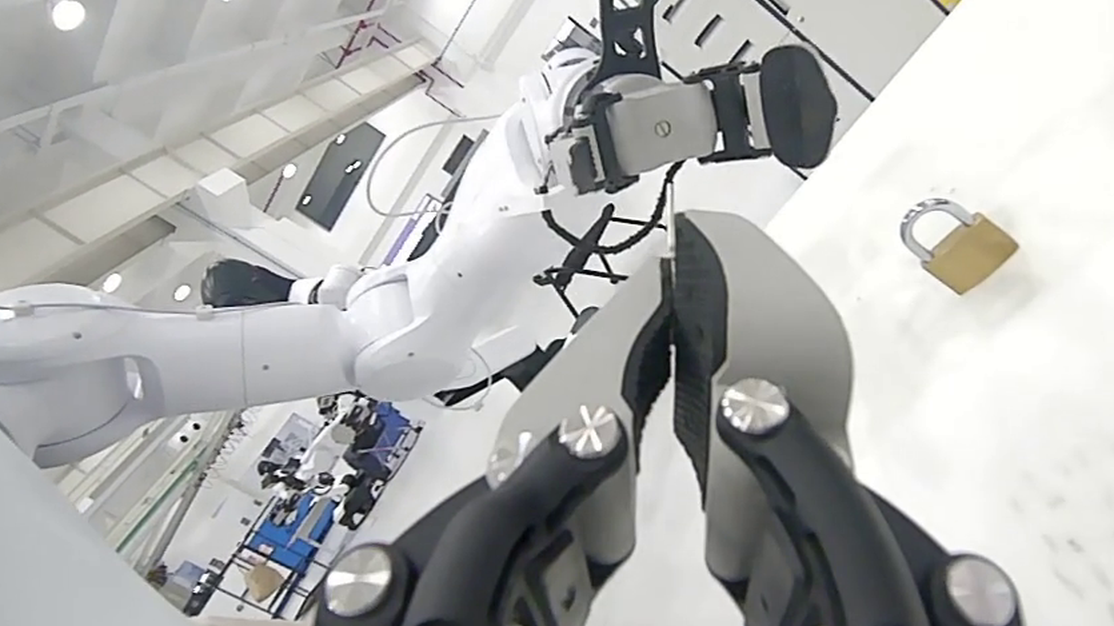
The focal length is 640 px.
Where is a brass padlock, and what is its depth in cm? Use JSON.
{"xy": [974, 246], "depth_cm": 36.0}
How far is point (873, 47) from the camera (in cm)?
216.6
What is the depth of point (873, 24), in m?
2.14
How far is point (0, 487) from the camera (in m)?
0.35
